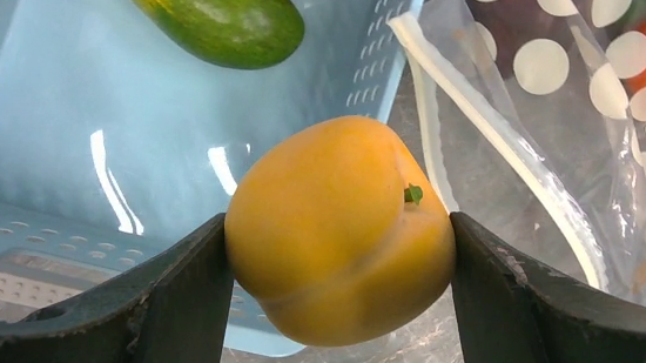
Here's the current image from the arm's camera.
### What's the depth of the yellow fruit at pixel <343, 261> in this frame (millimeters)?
110 mm

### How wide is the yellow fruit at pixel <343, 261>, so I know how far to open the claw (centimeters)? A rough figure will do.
6 cm

